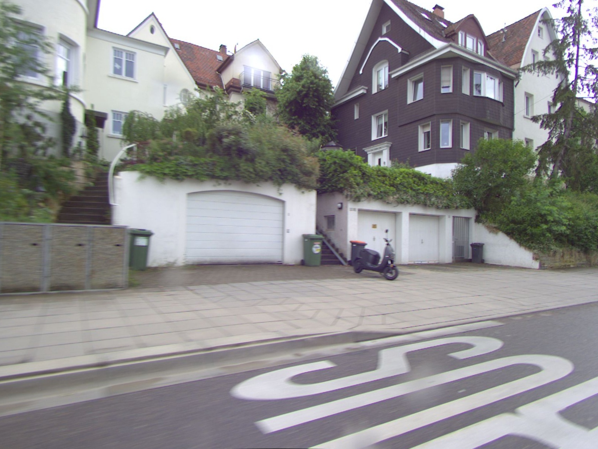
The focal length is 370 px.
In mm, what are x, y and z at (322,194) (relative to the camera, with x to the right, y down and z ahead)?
(985, -1211, 15652)

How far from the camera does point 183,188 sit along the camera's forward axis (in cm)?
1091

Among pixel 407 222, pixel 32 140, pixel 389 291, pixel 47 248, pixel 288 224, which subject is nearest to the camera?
pixel 47 248

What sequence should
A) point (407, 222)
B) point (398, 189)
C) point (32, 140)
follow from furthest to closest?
point (407, 222)
point (398, 189)
point (32, 140)

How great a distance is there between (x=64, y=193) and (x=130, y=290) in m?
4.98

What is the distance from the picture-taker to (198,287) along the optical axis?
7553mm

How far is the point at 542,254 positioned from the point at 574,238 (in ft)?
8.88

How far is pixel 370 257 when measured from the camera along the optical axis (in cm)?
1117

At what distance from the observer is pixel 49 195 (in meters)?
8.90

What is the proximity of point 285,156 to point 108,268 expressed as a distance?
6932 mm

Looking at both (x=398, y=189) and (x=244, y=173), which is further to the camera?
(x=398, y=189)

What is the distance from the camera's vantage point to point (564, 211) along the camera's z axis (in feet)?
54.9

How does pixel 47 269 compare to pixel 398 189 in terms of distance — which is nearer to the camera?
pixel 47 269

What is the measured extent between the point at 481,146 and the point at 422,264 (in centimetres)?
701

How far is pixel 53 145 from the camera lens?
10.6 meters

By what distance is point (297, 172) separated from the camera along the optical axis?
13.2 meters

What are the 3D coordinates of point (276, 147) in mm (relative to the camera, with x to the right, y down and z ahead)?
(-757, -2460, 12251)

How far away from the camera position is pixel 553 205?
17.7 metres

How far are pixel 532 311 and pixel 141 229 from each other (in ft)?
29.2

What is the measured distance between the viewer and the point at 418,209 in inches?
650

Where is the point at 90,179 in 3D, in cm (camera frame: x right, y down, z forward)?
(-662, -138, 1139)

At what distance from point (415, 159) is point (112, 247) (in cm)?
1965

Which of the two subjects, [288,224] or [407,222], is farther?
[407,222]
